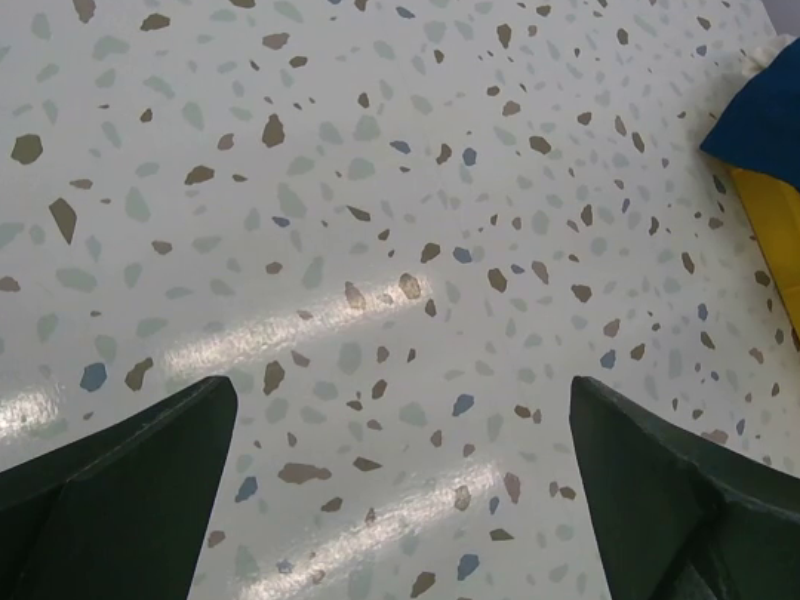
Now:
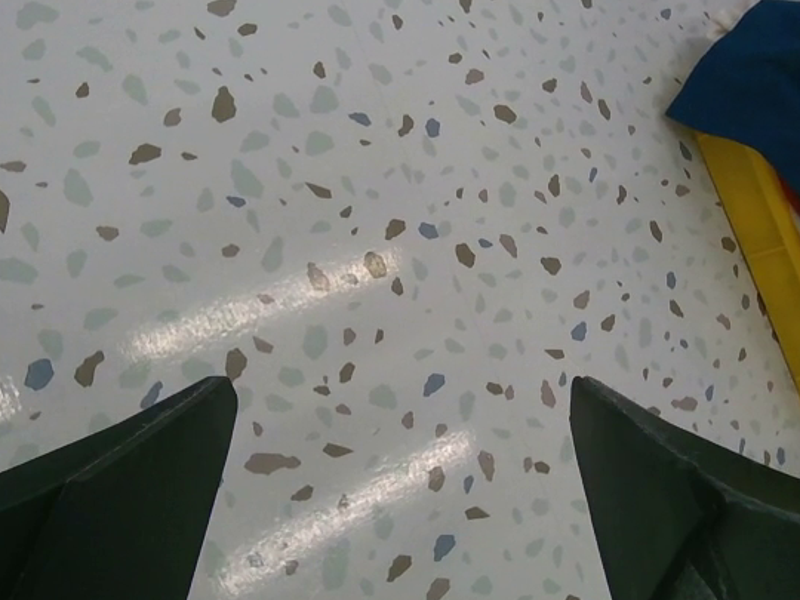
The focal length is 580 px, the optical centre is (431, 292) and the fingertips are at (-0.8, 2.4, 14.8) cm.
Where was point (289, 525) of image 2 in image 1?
[318, 535]
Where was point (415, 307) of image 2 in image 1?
[447, 328]
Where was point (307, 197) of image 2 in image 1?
[347, 220]
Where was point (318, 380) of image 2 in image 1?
[352, 395]
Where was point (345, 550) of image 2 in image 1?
[371, 563]
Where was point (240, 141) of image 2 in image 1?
[287, 165]
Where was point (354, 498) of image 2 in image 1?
[382, 512]
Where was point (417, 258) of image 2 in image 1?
[450, 281]
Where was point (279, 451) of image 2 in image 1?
[311, 462]
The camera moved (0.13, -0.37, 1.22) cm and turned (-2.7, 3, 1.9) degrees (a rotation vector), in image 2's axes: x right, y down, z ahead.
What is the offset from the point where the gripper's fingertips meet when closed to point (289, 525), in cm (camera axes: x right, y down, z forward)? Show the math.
Match in image 1: (318, 535)
Lens distortion: small
With the camera's turn undone = (318, 535) rotated by (2.7, -3, -1.9) degrees = (296, 510)
Disparity in y = 510 - 525 = -15 px
Pixels from centre = 510 - 292 = 218 px
Depth = (focal length * move down - pixels from centre * move ahead) / disparity = (580 * (-0.37) - 218 * 1.22) / (-15) = (-214.6 - 265.96) / (-15) = -480.56 / (-15) = 32.0 cm
Right of the camera = (x - centre x) * depth / focal length = (289 - 431) * 32.0 / 580 = -7.8 cm
Down from the camera = (y - centre y) * depth / focal length = (525 - 292) * 32.0 / 580 = 12.9 cm
From the fingertips = (right, down, depth) - fingertips = (-7.8, 12.9, 32.0) - (-0.8, 2.4, 14.8) = (-7.0, 10.5, 17.2) cm
Between the fingers? no
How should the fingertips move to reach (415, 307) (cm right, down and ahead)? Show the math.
Match in image 1: (447, 328)
Lens distortion: small
With the camera's turn undone = (447, 328) rotated by (2.7, -3, -1.9) degrees = (417, 301)
Disparity in y = 301 - 307 = -6 px, too small to triangulate
Depth ~ 39.3 cm
Right of the camera = (x - centre x) * depth / focal length = (415 - 431) * 39.3 / 580 = -1.1 cm
Down from the camera = (y - centre y) * depth / focal length = (307 - 292) * 39.3 / 580 = 1.0 cm
From the fingertips = (right, down, depth) - fingertips = (-1.1, 1.0, 39.3) - (-0.8, 2.4, 14.8) = (-0.3, -1.4, 24.5) cm
Between the fingers? no
